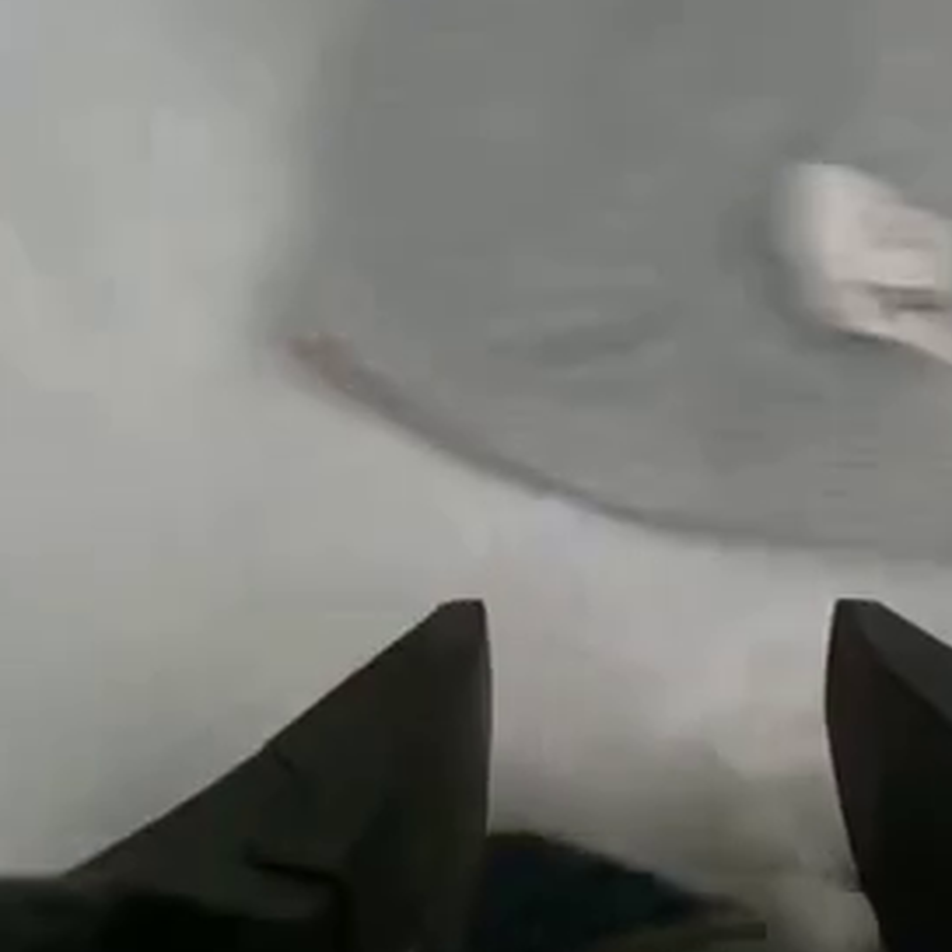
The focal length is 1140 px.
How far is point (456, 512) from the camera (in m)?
0.23
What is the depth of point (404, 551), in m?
0.23
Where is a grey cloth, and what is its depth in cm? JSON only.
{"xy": [694, 8], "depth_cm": 24.9}
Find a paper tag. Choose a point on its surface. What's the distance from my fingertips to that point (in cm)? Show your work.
Where the fingertips would meet: at (657, 656), depth ≈ 10.9 cm
Paper tag: at (873, 250), depth ≈ 25.3 cm
Ahead = object depth - fingertip depth = 25.3 - 10.9 = 14.4 cm
Right of the fingertips ≈ 6.2 cm
Down from the fingertips ≈ -6.6 cm
Straight-line distance = sqrt(ahead^2 + right^2 + down^2) = sqrt(14.4^2 + 6.2^2 + (-6.6)^2) = 17.0 cm
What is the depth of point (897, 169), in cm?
25.5
